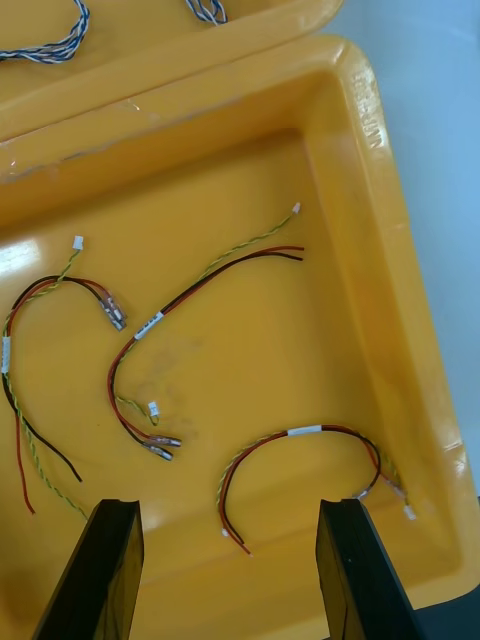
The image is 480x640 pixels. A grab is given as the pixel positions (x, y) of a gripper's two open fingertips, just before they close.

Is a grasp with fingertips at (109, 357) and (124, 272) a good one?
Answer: No

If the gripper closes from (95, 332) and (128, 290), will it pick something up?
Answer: Yes

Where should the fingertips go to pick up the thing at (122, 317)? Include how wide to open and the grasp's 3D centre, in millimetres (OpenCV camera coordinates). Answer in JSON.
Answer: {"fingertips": [[85, 344], [149, 286]], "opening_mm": 56, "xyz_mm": [-73, -3, 251]}

